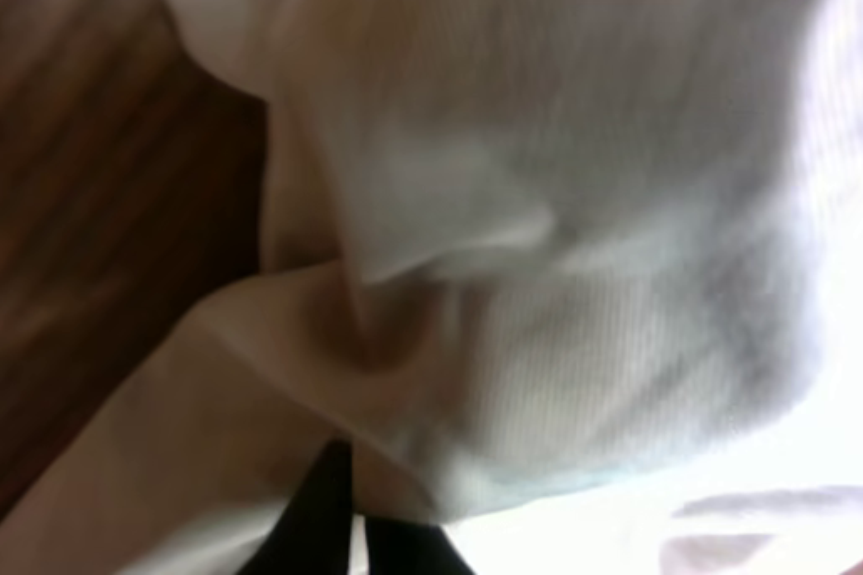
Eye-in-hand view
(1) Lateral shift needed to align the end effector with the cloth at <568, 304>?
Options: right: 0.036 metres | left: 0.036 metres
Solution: right: 0.036 metres
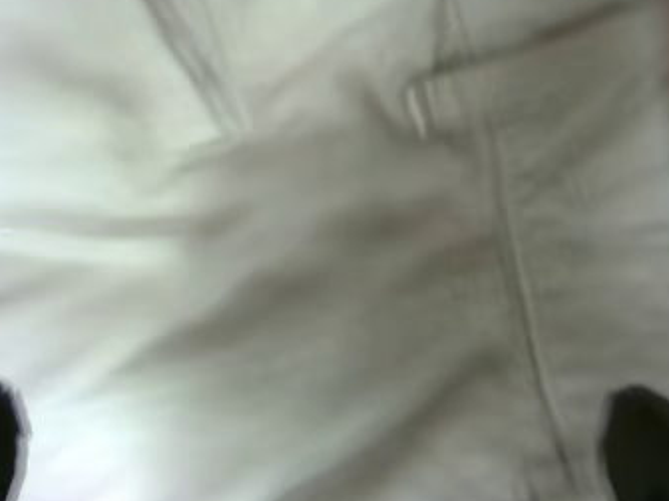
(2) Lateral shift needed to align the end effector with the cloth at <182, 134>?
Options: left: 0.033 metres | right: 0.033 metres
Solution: left: 0.033 metres
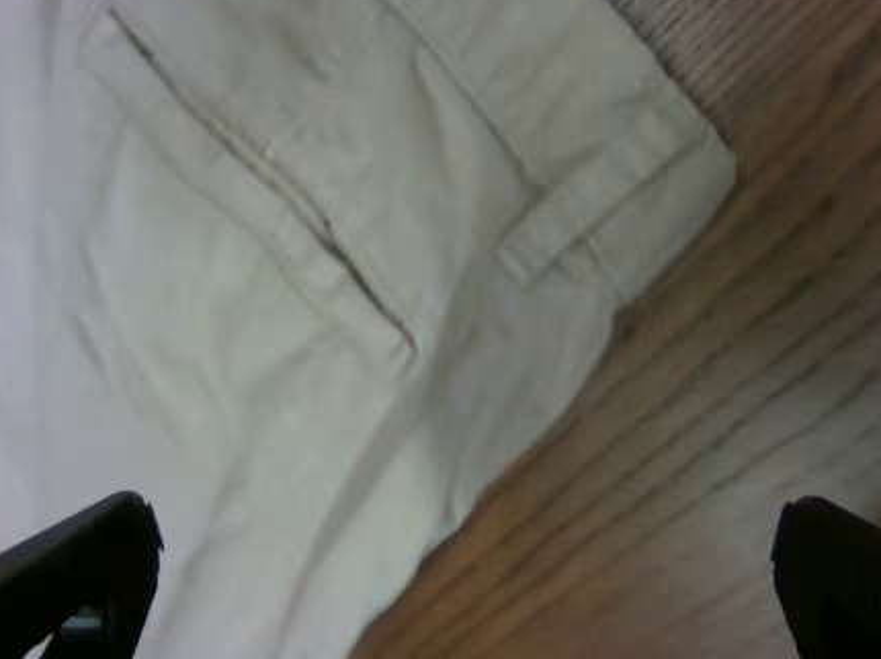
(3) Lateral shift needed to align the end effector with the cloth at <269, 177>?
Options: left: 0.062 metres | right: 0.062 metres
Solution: left: 0.062 metres
